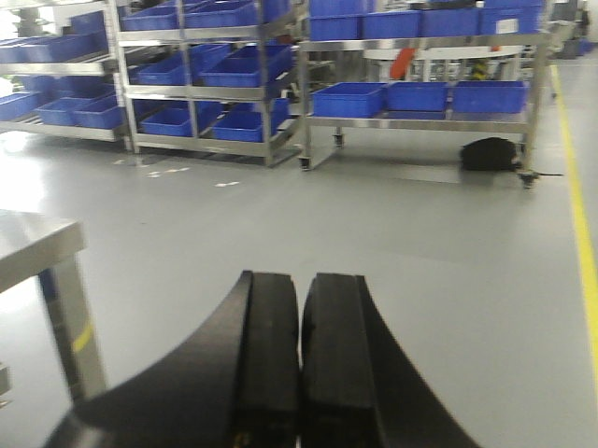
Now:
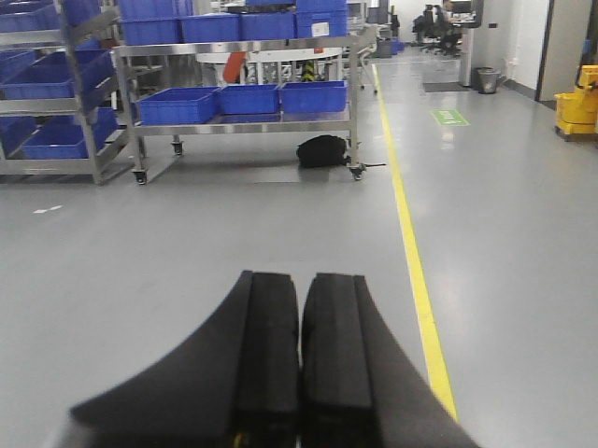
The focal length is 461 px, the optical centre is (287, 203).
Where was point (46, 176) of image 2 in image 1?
[225, 156]
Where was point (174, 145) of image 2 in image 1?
[336, 136]
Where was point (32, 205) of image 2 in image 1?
[214, 179]
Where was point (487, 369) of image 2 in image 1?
out of view
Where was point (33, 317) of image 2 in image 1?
[210, 271]
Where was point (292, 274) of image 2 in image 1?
[444, 274]
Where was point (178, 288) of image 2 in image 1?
[331, 268]
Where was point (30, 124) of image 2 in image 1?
[217, 109]
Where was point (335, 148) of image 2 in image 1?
[504, 152]
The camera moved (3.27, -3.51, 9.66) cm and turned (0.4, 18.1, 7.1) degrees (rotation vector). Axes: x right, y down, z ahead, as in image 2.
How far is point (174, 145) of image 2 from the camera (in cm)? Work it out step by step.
In image 1: (336, 136)
Lens distortion: small
Without the rotation = (336, 136) rotated by (-0.4, -18.1, -7.1) degrees = (180, 142)
Disparity in x = 180 - 174 = 6 px, too small to triangulate
Depth by eye ≈ 364.2 cm
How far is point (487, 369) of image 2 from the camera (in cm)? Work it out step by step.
In image 1: out of view, so can't triangulate
Depth by eye ≈ 135.9 cm
